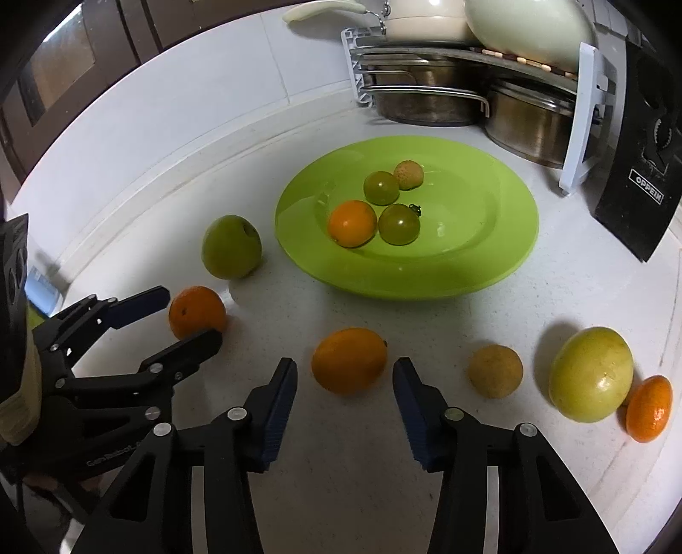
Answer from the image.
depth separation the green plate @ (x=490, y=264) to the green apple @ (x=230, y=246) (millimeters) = 28
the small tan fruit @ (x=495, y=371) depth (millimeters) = 104
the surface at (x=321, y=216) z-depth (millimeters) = 209
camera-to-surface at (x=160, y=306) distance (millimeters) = 163
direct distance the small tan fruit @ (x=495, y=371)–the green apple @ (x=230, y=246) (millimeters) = 177
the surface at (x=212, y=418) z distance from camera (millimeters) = 134
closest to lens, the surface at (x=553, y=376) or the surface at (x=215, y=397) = surface at (x=553, y=376)
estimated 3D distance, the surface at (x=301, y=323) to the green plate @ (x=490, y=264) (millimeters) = 123
